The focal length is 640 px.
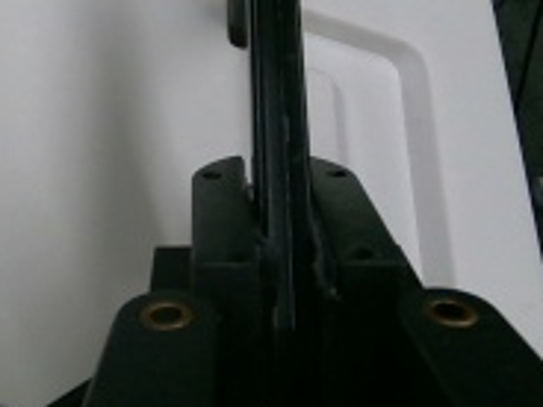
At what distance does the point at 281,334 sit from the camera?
0.085m

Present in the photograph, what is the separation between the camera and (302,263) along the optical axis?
8.9 cm

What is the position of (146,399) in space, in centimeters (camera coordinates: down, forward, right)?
(1.8, 5.8, -1.1)

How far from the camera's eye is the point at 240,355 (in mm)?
78

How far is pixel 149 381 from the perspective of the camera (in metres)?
0.060

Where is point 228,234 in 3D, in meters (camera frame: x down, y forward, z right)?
(0.004, 0.086, -0.006)

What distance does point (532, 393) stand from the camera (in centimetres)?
6.1

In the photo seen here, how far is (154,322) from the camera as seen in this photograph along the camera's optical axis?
0.070m

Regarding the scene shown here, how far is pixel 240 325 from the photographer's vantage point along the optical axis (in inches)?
3.10

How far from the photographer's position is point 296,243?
9.0cm

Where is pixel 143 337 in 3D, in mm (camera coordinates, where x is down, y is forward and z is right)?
(14, 66, -13)

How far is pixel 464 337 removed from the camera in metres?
0.069
